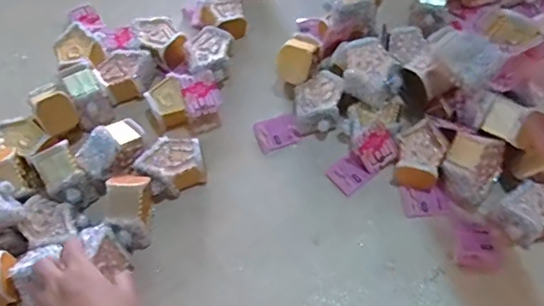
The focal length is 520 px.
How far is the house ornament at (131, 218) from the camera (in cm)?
62.2
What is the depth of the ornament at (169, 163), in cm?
66.6
